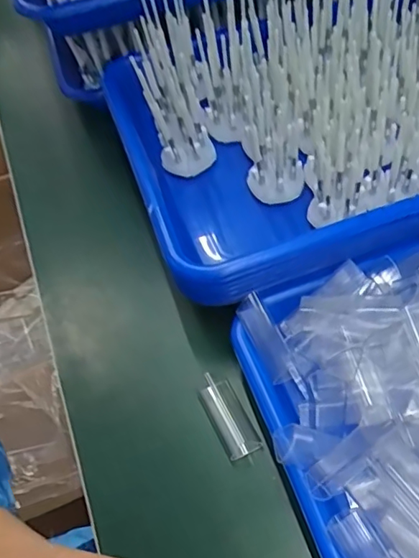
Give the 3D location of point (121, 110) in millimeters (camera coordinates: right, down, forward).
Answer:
(-60, -119, 455)

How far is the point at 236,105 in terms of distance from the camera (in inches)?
17.35

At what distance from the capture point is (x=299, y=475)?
0.242m

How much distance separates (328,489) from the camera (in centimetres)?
24.0

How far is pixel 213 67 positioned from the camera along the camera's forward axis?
1.405 ft

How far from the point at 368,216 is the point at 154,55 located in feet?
0.633

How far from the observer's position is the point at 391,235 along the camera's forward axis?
335mm

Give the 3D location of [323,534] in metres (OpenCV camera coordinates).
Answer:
(0.056, 0.127, 0.231)

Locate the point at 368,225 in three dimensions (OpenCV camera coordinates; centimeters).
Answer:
(10.1, -3.0, 33.0)

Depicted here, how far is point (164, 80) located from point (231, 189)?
0.089m

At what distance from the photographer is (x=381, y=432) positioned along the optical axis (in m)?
0.241

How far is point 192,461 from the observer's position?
0.886 meters

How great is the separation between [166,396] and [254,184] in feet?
1.970

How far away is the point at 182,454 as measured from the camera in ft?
2.938

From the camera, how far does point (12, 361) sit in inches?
26.07

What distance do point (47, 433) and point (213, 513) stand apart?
386mm
